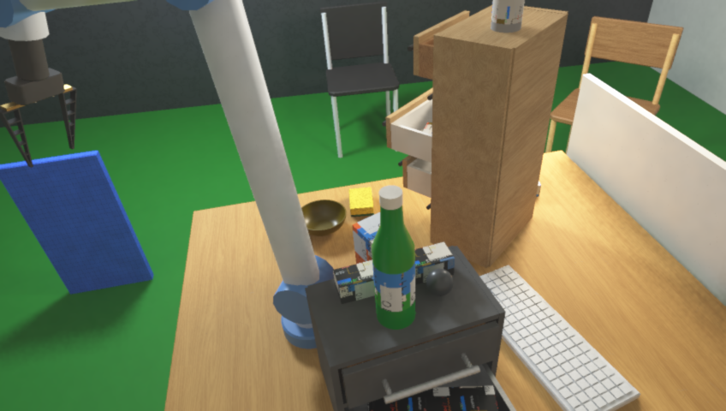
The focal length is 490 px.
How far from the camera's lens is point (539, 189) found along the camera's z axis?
1304 mm

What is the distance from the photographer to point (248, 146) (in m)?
0.74

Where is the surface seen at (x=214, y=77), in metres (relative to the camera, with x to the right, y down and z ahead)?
(-0.207, -0.179, 0.685)

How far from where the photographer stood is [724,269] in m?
1.00

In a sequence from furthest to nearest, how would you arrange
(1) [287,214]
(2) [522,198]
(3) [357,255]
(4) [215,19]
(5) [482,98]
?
(2) [522,198] → (3) [357,255] → (5) [482,98] → (1) [287,214] → (4) [215,19]

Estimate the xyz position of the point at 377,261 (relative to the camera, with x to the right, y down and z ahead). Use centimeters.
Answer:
(2.0, 7.6, 66.5)

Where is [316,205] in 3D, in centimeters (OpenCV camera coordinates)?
(-12.4, -0.1, 130.1)

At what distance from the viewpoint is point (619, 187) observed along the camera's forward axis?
4.253 feet

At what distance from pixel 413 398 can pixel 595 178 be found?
928 millimetres

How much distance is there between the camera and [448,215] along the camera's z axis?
1.11 metres

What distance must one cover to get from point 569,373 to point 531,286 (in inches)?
9.03

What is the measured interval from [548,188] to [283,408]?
2.951 feet

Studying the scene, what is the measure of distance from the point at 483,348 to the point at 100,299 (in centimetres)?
214.8

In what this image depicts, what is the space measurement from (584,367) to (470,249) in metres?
0.34

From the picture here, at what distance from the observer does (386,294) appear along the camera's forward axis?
694mm

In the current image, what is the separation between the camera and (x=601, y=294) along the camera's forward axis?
103.1 cm

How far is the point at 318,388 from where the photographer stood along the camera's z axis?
2.952 ft

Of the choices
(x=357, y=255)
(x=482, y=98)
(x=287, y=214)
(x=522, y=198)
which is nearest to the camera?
(x=287, y=214)

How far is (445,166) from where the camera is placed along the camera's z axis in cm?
104.3

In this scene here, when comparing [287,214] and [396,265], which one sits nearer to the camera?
[396,265]

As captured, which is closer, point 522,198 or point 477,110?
point 477,110

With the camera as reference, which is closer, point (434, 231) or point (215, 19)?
point (215, 19)

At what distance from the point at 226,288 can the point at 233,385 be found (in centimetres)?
26.0
